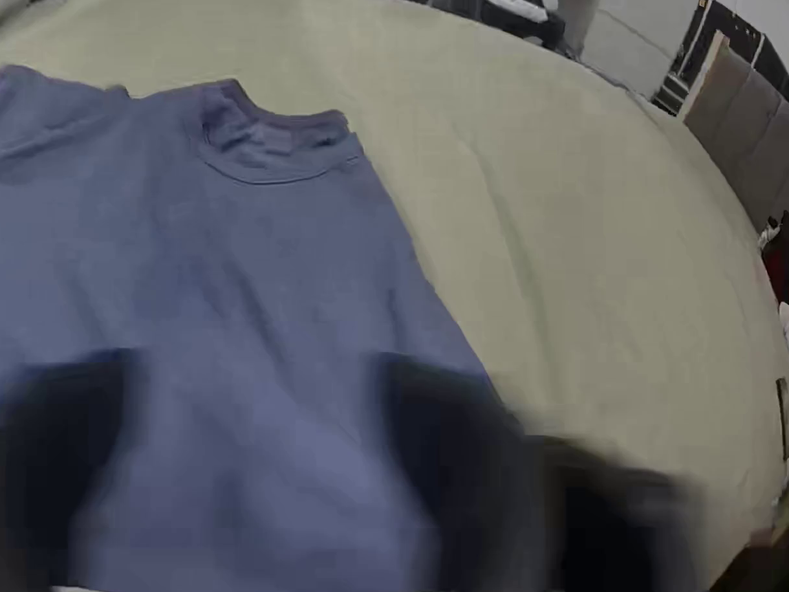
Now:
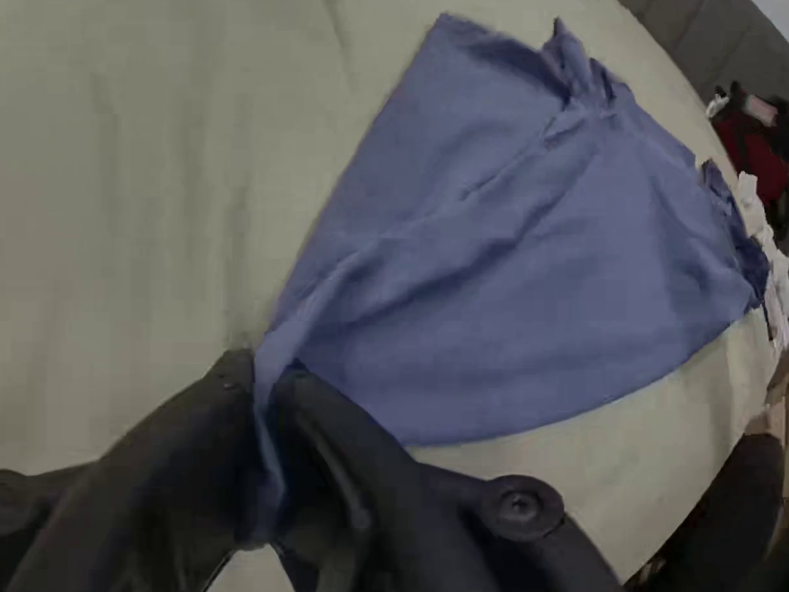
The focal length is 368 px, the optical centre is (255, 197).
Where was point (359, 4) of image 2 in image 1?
[515, 160]
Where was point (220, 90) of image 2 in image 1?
[427, 259]
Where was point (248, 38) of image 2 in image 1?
[438, 196]
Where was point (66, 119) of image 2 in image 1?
[279, 266]
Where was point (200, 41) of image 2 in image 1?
[397, 192]
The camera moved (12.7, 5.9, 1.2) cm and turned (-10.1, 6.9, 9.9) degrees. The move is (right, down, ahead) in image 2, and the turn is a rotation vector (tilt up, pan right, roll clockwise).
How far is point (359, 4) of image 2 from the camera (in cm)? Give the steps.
Match in image 1: (515, 160)
Lens distortion: too large to triangulate
Depth by eye ~ 36.3 cm
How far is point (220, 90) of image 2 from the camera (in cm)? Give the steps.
Match in image 1: (427, 259)
Lens distortion: too large to triangulate
Depth by eye ~ 26.4 cm
